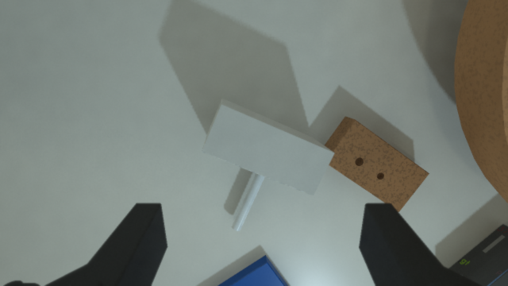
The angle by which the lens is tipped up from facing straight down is 14 degrees.
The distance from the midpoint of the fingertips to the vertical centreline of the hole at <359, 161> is 68 mm.
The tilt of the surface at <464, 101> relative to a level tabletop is 70 degrees.
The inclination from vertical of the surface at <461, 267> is 0 degrees.
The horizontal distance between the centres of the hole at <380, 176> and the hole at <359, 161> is 17 mm.
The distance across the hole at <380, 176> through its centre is 5 mm.
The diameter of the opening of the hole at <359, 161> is 5 mm.
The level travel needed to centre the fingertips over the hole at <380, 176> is 83 mm.
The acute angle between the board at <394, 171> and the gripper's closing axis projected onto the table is 35 degrees.
